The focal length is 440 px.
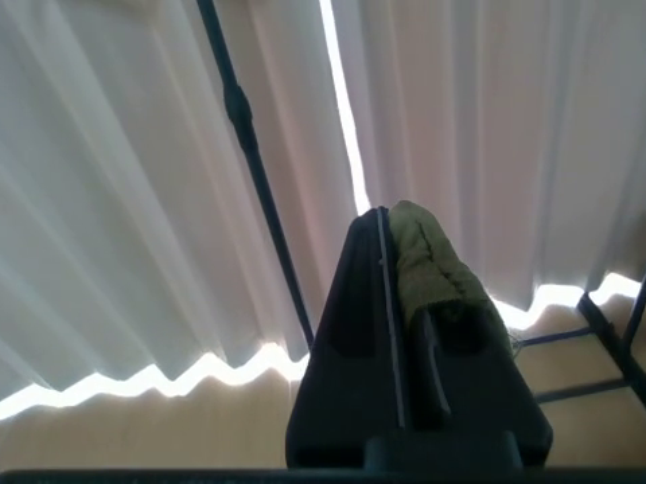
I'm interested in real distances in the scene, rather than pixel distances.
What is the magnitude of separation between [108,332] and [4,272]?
0.273 meters

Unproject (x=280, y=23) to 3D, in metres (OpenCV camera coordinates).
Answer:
(-0.071, -0.368, 0.744)

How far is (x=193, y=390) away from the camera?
4.247 ft

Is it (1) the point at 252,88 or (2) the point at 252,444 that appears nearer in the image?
(1) the point at 252,88

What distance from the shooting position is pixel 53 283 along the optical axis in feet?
3.536

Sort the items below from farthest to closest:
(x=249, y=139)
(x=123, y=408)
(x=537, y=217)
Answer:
(x=123, y=408) > (x=537, y=217) > (x=249, y=139)

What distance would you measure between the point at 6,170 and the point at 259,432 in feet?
2.663

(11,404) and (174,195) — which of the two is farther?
(11,404)

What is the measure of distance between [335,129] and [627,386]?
925 mm

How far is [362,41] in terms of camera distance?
28.92 inches

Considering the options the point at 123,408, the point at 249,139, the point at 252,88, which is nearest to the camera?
the point at 249,139

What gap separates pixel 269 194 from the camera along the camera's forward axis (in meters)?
0.721

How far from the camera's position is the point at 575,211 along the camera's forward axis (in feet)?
3.406

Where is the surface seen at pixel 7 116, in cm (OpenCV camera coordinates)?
(-56.2, -22.5, 82.5)

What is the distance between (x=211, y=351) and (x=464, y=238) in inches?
30.70

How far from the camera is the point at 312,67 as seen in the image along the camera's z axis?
780mm

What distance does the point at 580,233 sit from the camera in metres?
1.080

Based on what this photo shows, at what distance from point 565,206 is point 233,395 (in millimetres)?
1010

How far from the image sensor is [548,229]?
3.522ft

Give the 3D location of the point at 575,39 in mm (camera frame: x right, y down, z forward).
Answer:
(474, -382, 788)

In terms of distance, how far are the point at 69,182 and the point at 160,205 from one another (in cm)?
18.8

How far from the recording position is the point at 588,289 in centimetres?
119.9

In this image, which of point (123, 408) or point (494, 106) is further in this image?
point (123, 408)
